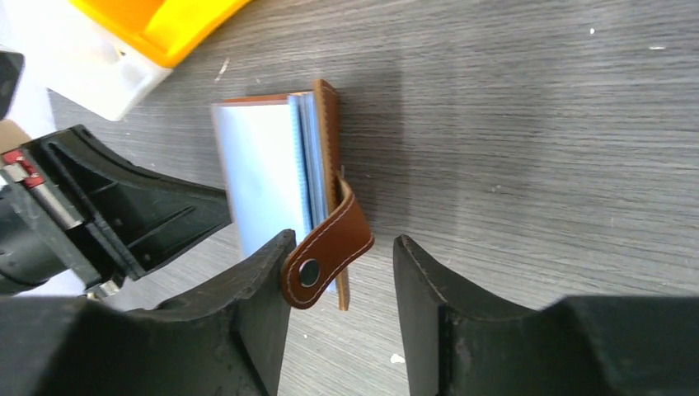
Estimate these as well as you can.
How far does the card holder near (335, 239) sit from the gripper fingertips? 0.015 m
